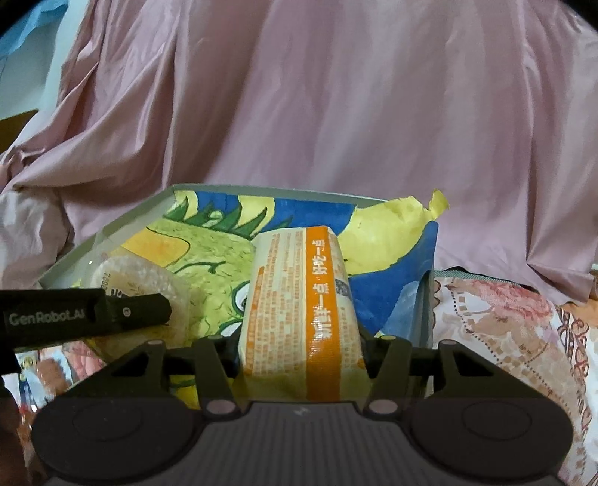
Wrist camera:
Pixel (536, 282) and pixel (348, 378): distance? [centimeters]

I get 38.7 cm.

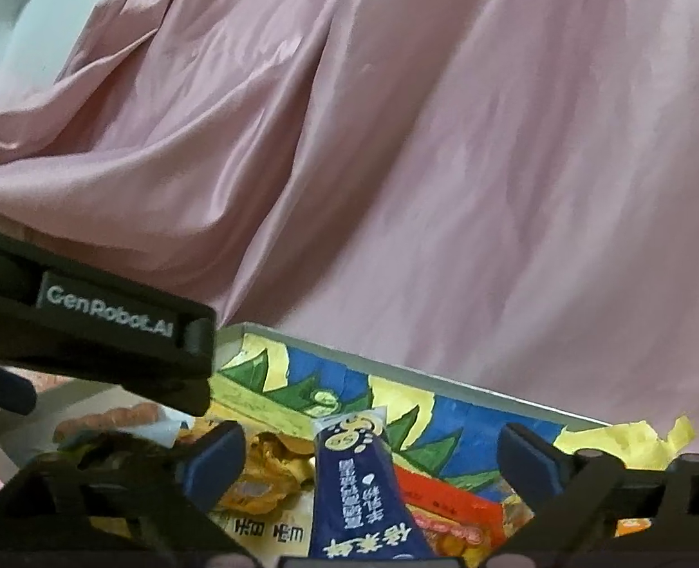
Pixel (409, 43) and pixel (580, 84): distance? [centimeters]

I get 16.4 cm.

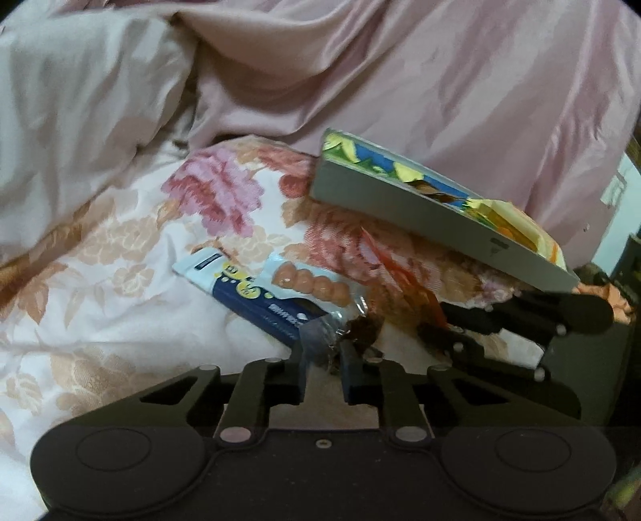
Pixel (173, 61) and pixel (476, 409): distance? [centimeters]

I get 36.9 cm.

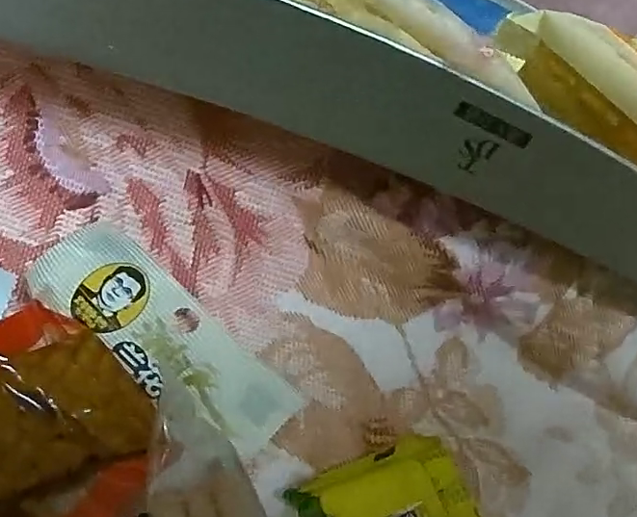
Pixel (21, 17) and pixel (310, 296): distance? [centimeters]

I get 12.7 cm.

